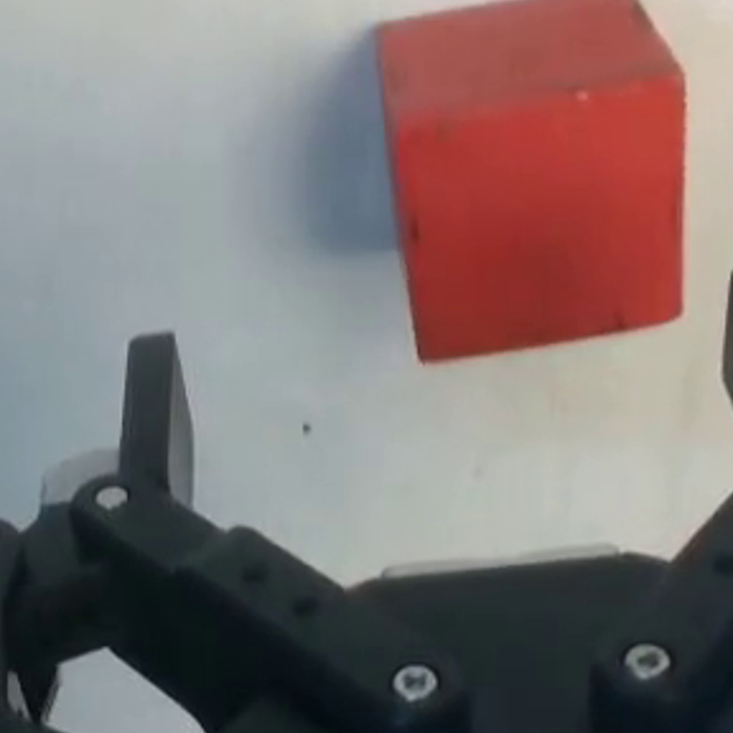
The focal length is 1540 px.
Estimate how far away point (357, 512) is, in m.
0.377
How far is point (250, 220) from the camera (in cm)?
33.0
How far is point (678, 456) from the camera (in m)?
0.367
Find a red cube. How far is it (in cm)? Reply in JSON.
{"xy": [530, 166], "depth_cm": 26.9}
